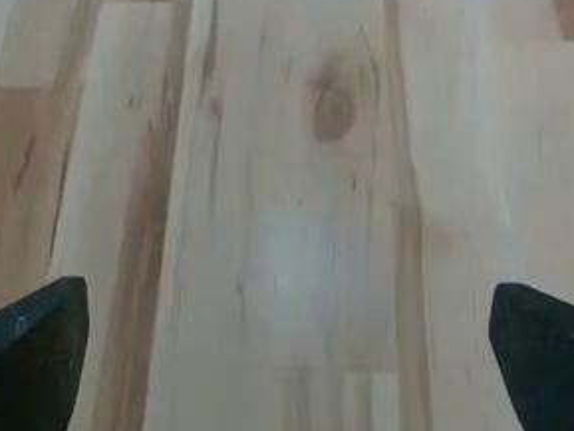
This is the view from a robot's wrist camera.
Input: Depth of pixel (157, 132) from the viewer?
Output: The camera is 27.1 centimetres from pixel (157, 132).
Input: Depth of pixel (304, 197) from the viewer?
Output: The camera is 25.9 centimetres from pixel (304, 197).
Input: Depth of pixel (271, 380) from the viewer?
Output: The camera is 23.0 centimetres from pixel (271, 380).
